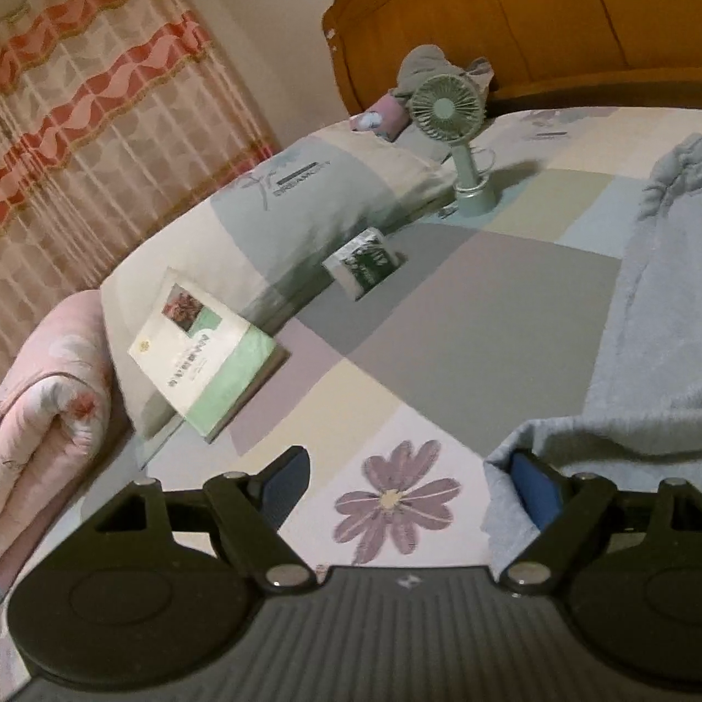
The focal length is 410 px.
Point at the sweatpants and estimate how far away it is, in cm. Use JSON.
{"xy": [689, 344], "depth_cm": 23.9}
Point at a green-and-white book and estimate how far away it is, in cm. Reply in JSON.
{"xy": [203, 350], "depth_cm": 53.2}
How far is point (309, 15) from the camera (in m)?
1.294
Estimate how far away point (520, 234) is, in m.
0.467
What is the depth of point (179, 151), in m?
1.719
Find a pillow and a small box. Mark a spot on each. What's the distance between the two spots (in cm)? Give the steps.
Pillow: pixel (304, 207), depth ≈ 59.2 cm
Small box: pixel (363, 261), depth ≈ 52.3 cm
Offset across the image ≈ 14.8 cm
Depth offset = 59.2 − 52.3 = 6.9 cm
Distance = √(offset across the image² + depth offset²) = √(14.8² + 6.9²) = 16.3 cm
